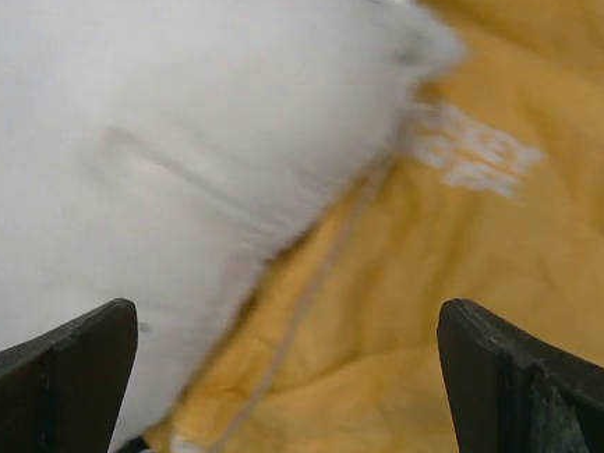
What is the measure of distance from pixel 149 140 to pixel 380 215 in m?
0.179

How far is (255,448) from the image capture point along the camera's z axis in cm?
34.5

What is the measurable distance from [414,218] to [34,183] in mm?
239

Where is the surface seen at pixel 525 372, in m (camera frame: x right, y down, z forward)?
(0.038, 0.025, 0.090)

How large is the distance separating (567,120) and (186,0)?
0.268m

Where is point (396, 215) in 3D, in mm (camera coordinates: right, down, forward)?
(67, -8, 387)

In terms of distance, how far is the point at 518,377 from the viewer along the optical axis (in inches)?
3.66

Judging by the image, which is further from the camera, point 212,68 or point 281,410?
point 281,410

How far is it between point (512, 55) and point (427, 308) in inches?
7.72

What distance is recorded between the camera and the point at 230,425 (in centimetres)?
34.4

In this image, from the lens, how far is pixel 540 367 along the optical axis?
0.296 ft

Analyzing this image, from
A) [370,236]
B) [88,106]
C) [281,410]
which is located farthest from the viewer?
[370,236]

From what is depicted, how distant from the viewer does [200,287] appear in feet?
0.965

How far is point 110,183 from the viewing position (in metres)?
0.266

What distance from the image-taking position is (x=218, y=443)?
1.139 ft

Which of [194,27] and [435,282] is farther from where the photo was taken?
[435,282]

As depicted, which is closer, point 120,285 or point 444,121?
point 120,285

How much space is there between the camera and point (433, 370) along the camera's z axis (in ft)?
1.083

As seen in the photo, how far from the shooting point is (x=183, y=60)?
0.868 feet

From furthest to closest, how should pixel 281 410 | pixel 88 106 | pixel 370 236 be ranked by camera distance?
pixel 370 236 > pixel 281 410 > pixel 88 106

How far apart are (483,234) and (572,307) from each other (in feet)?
0.240

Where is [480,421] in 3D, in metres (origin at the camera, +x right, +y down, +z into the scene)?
(0.037, 0.041, 0.112)

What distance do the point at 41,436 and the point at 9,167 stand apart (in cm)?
21.0
